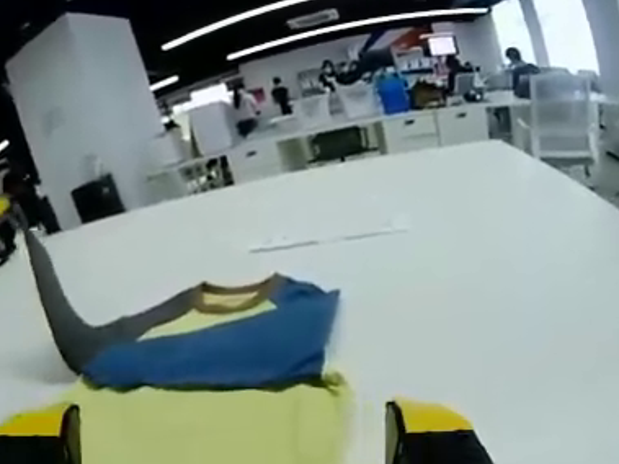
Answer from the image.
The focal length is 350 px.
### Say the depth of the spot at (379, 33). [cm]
611.3 cm.

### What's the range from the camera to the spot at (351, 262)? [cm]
52.1 cm.

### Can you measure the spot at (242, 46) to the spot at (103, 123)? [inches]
170.3 in.

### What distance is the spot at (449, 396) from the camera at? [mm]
259 mm.

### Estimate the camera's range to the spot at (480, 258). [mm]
443 mm.

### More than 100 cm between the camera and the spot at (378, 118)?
Yes.

